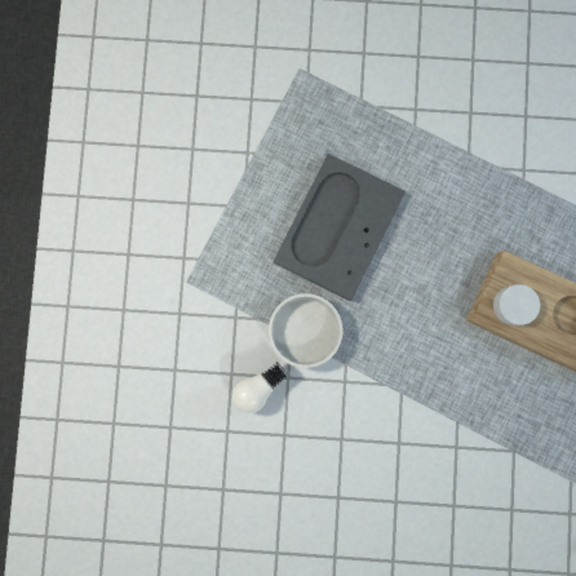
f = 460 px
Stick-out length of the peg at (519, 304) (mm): 11
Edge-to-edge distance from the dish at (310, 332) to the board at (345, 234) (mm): 11
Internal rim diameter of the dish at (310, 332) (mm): 56
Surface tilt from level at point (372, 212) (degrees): 0
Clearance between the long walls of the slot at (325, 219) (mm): 37
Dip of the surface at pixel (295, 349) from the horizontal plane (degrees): 0
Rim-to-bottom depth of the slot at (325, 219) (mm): 5
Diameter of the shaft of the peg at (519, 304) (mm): 32
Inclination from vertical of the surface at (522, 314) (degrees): 90
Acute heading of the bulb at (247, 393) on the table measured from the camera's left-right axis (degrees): 39
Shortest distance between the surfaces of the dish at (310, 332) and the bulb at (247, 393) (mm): 4
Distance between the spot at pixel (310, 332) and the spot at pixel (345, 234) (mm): 88
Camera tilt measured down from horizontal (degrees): 84
